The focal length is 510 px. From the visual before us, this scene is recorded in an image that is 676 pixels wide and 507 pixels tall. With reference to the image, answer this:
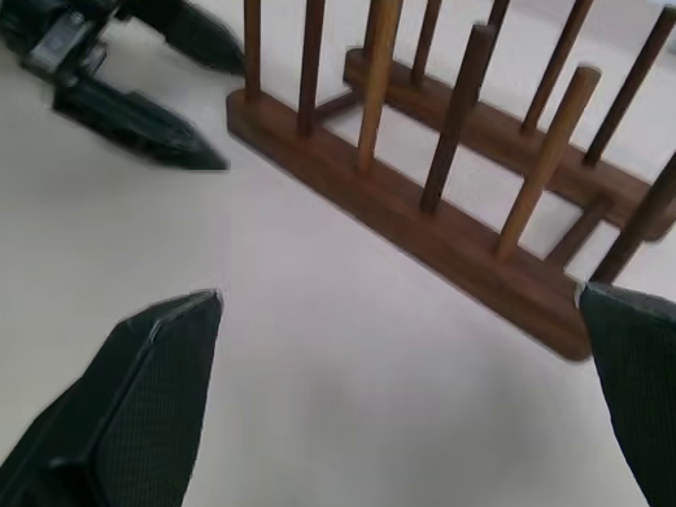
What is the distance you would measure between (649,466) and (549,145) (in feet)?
0.406

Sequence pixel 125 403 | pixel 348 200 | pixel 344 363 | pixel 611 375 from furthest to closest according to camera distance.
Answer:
pixel 348 200, pixel 344 363, pixel 611 375, pixel 125 403

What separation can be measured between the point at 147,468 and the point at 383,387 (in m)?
0.118

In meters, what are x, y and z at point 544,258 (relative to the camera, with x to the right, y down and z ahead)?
(0.091, 0.002, 0.224)

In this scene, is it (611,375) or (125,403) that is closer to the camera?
(125,403)

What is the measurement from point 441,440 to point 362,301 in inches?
2.47

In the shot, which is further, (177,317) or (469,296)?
(469,296)

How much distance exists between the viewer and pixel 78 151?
24.6 cm

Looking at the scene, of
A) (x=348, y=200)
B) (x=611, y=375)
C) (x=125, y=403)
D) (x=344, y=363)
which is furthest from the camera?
(x=348, y=200)

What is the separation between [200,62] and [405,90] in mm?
124

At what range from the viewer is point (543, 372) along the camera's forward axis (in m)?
0.188

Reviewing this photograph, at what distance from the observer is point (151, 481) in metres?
0.069

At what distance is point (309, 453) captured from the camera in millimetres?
156

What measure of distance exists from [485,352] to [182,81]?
23.0 cm

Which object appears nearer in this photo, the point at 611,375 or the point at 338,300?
the point at 611,375

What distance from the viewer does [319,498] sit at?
146 millimetres

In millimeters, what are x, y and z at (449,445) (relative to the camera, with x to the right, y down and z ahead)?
(36, 62, 162)

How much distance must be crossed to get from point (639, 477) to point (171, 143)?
0.722 ft

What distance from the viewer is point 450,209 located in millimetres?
228

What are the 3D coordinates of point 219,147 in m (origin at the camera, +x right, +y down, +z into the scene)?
(-0.061, -0.055, 0.268)

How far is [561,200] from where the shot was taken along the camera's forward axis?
27.4 centimetres

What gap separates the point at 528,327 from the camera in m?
0.200

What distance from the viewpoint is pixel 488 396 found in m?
0.178
